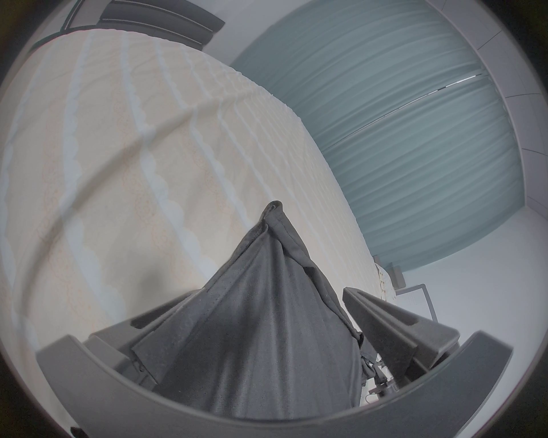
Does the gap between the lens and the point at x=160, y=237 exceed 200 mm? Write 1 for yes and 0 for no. 0
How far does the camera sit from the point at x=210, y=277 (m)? 0.120 m
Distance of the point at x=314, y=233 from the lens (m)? 0.320 m
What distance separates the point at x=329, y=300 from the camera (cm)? 24.0 cm
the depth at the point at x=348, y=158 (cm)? 127.6 cm
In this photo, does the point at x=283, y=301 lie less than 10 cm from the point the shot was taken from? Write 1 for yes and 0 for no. 0
